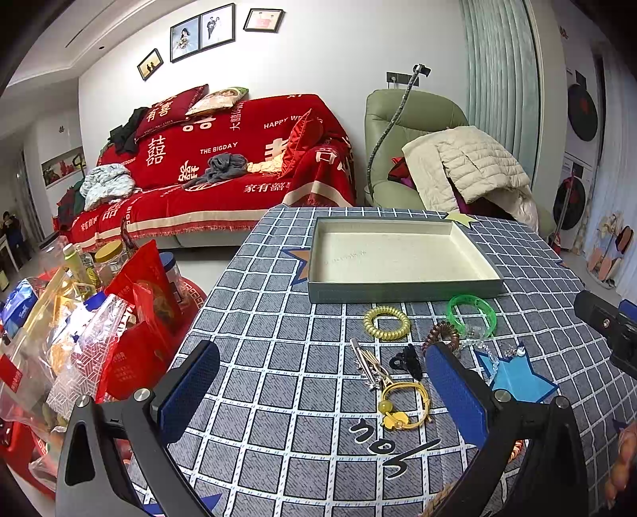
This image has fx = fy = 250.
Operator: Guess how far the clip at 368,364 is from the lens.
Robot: 24.3 centimetres.
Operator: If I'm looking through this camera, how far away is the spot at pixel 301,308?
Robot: 31.7 centimetres.
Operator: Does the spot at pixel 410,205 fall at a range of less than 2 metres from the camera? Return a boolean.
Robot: True
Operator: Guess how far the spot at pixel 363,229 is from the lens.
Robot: 48.0 centimetres.
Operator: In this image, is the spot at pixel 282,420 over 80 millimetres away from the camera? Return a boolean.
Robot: True
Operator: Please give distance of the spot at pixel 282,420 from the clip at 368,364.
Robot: 10.6 centimetres.
